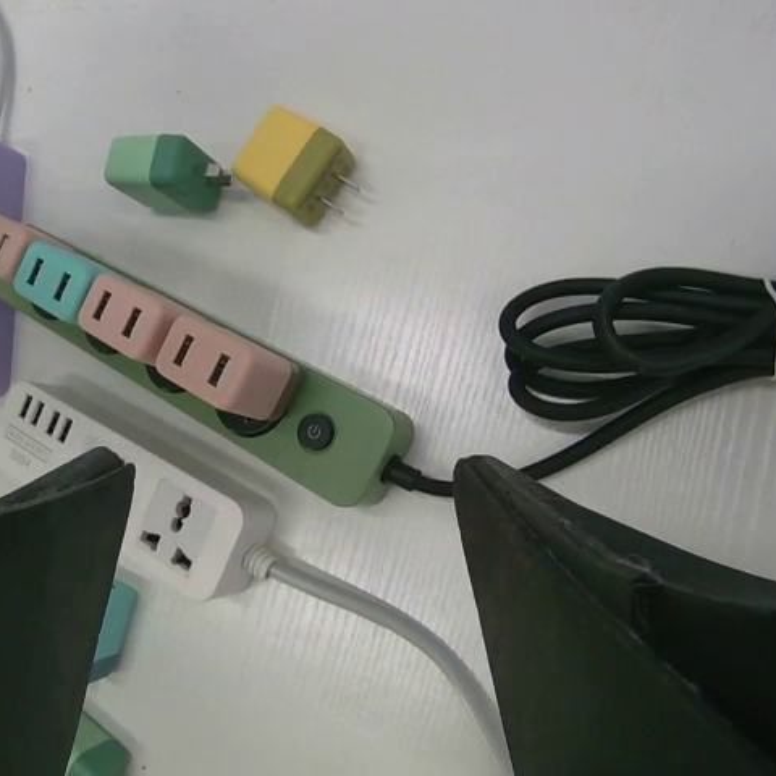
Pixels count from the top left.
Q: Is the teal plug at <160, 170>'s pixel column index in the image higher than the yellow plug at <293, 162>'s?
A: no
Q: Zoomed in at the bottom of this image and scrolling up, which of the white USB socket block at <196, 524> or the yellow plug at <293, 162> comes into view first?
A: the white USB socket block
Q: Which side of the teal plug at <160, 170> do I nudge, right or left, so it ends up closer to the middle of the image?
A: left
